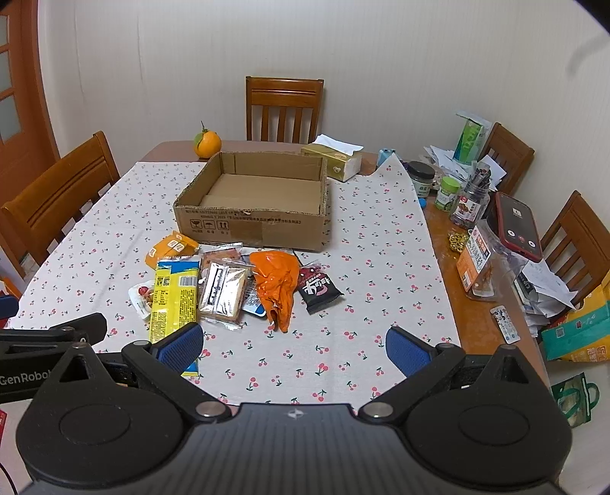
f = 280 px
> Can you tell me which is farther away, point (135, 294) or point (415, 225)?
point (415, 225)
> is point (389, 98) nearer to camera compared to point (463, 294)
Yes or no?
no
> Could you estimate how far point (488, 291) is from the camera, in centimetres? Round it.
approx. 41 centimeters
